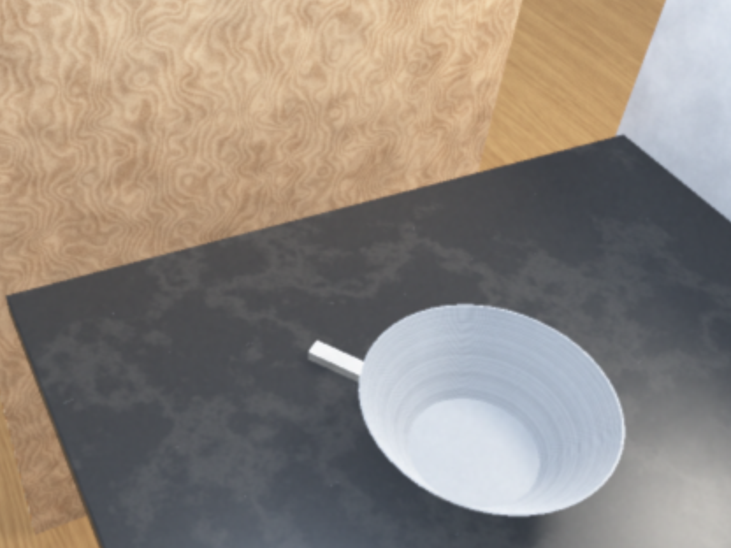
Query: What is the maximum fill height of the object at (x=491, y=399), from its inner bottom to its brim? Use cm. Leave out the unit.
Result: 7
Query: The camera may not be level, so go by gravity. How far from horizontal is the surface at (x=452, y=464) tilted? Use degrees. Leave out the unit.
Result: 0
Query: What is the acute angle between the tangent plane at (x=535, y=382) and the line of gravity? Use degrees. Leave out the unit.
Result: 36
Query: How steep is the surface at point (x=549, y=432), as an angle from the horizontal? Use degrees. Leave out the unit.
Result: 53
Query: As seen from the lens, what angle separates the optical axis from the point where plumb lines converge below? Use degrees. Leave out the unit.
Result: 48
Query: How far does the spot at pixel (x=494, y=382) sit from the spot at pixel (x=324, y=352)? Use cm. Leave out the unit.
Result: 17
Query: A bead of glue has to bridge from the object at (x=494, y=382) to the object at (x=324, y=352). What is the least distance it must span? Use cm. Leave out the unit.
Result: 4
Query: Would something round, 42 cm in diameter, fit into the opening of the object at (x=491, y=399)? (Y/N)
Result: N
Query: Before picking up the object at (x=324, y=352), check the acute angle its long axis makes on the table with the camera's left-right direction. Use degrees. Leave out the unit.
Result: 26
